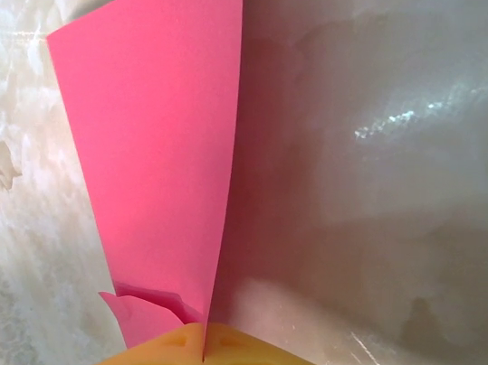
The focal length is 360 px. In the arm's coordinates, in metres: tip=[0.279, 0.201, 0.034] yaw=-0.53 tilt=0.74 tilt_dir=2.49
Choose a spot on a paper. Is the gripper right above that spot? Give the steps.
Paper: at (147, 65)
Spot straight below the gripper: (260, 298)
Error right in the picture ≈ -0.042 m
Error up in the picture ≈ 0.068 m
Picture right, in the arm's axes = (cos(yaw), sin(yaw)) = (cos(-0.53), sin(-0.53)) = (0.863, -0.506)
Picture up, in the arm's axes = (-sin(yaw), cos(yaw)) = (0.506, 0.863)
Move = error right × picture right + error up × picture up = -0.042 × (0.863, -0.506) + 0.068 × (0.506, 0.863) = (-0.002, 0.080) m
Goal = tip + move = (0.279, 0.201) + (-0.002, 0.080) = (0.277, 0.281) m
Length of the move = √((-0.002)² + 0.080²) = 0.080 m
Lined up (within 0.02 m)? 0.080 ≥ 0.02, so no
